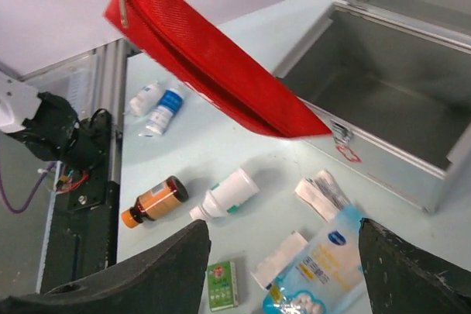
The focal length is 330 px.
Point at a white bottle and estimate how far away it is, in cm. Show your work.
Pixel: (232, 191)
Endpoints: (213, 186), (232, 212)
Size in pixels = sqrt((232 - 213)**2 + (212 - 186)**2) = 32 px
Real size ~ 4.5 cm
Depth = focal length * real size / size in pixels = 330 * 4.5 / 32 = 46.4 cm
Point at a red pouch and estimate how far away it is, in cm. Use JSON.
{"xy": [169, 30], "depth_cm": 21.4}
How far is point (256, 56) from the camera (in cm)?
61.7
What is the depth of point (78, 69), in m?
0.740
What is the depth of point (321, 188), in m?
0.472
